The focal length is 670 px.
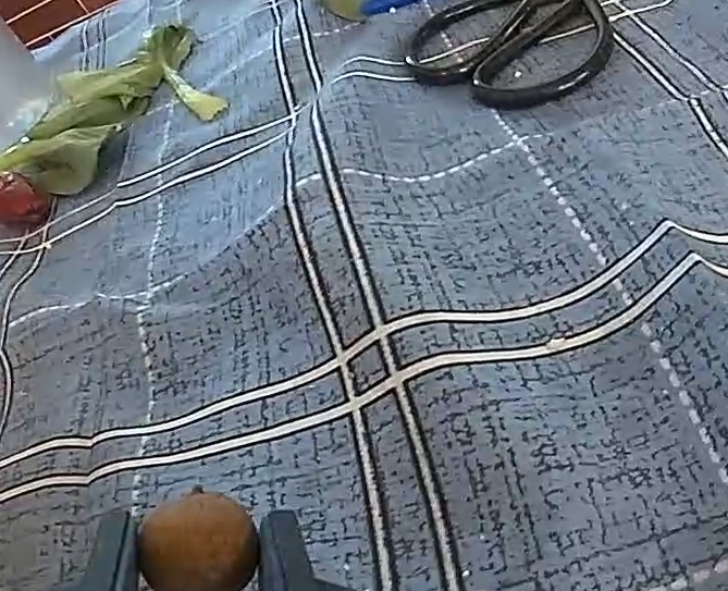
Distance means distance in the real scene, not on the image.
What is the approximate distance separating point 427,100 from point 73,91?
0.761 feet

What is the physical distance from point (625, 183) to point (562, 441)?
92 millimetres

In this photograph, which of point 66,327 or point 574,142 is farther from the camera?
point 66,327

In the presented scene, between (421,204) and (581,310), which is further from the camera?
(421,204)

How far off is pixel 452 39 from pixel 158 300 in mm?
178

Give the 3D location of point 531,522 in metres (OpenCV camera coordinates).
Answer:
(0.041, 0.050, 0.146)

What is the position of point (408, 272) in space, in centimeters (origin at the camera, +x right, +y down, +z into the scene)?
(1.3, -0.7, 19.7)

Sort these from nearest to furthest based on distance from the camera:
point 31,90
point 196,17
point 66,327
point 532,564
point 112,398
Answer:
1. point 532,564
2. point 112,398
3. point 66,327
4. point 31,90
5. point 196,17

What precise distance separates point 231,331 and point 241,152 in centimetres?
10.7

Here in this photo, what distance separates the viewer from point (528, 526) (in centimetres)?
14.6

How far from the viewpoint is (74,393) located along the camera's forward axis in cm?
22.2

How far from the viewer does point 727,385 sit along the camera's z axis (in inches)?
5.85

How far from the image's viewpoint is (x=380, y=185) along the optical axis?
23.0 centimetres

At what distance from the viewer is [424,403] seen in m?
0.17

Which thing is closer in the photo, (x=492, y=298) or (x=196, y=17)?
(x=492, y=298)

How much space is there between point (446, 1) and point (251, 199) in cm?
15.6

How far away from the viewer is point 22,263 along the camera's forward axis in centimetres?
29.4

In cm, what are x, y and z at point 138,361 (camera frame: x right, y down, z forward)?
(-7.8, 2.3, 22.2)

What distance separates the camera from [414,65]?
27.8 centimetres

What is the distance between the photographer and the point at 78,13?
34.12 inches

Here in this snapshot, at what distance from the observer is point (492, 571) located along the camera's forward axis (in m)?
0.14

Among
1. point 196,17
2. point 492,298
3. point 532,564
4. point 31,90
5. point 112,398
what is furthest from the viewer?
point 196,17

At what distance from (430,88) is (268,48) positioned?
0.12m
